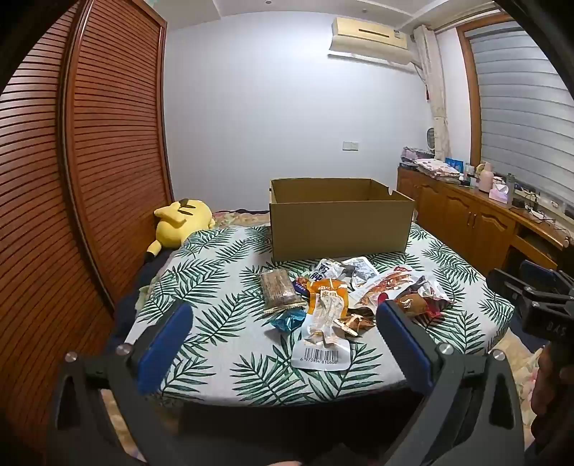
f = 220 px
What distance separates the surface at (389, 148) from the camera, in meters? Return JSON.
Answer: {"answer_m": 2.07}
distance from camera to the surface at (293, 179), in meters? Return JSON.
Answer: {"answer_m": 0.61}
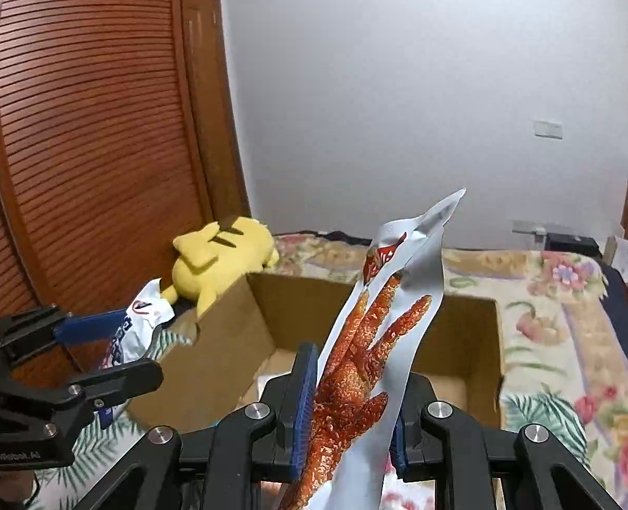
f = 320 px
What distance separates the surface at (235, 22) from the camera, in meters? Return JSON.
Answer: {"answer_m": 1.68}
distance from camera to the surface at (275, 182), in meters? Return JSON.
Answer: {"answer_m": 2.16}
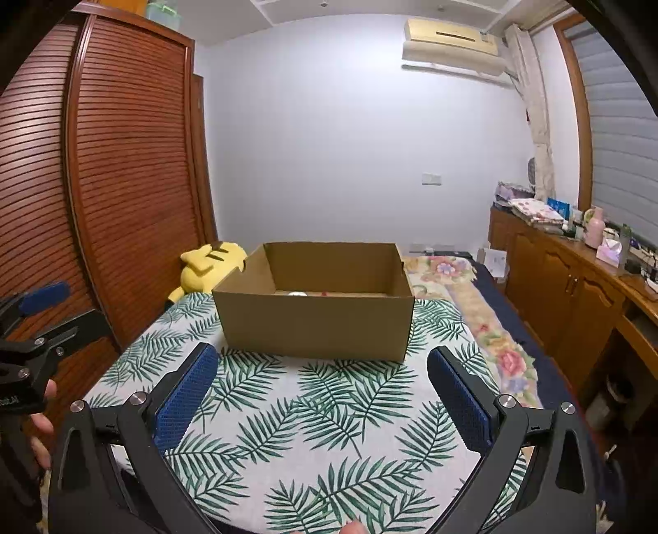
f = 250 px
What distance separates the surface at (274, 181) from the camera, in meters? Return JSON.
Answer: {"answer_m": 2.04}
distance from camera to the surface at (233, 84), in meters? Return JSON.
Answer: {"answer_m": 1.69}
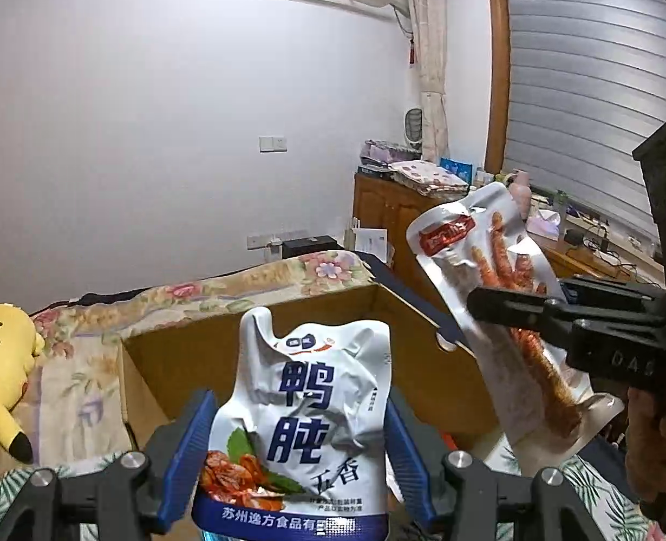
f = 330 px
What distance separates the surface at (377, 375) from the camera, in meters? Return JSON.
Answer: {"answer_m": 0.11}
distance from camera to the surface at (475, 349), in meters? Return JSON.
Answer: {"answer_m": 0.17}
